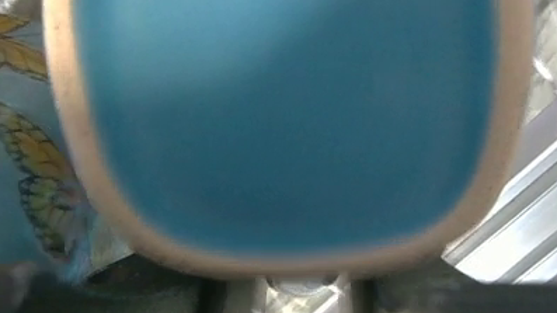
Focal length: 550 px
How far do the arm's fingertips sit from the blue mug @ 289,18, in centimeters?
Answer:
9.0
